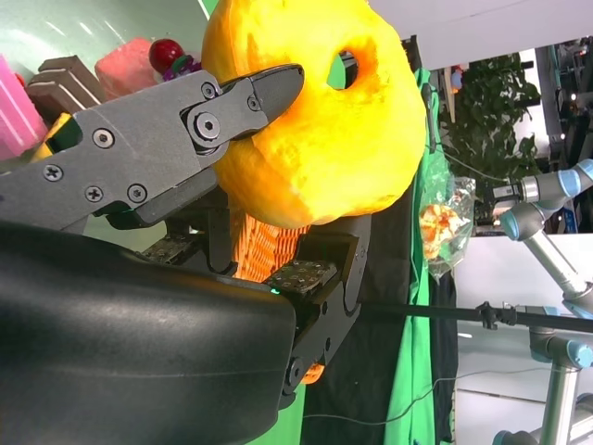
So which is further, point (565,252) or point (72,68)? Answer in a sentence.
Point (565,252) is more distant.

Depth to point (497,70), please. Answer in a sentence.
The depth is 4.10 metres.

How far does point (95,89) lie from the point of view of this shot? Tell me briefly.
About 0.23 metres.

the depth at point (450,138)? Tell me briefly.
About 4.29 metres.

